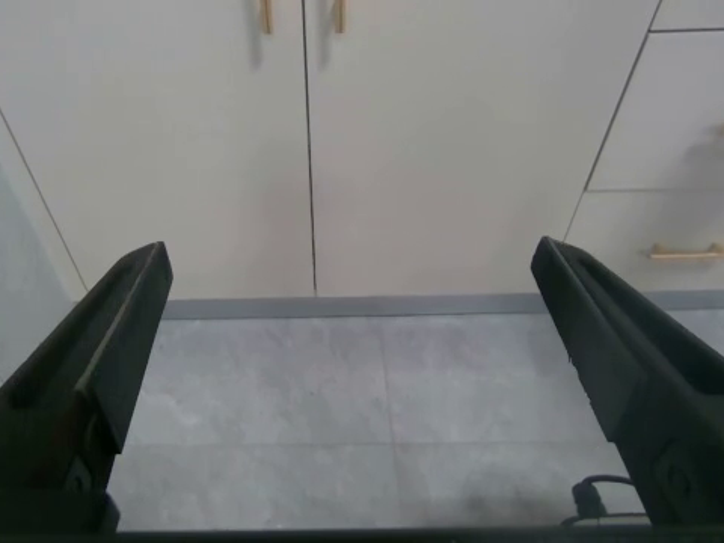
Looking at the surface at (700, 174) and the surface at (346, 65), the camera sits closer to the surface at (346, 65).
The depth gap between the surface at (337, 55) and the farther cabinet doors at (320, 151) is 9.4 cm.
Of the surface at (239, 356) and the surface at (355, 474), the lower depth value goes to the surface at (355, 474).
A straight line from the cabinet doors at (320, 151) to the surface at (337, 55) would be 13.9 cm long.
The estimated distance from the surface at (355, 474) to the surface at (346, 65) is 62.7 cm.
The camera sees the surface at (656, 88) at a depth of 70.0 cm.
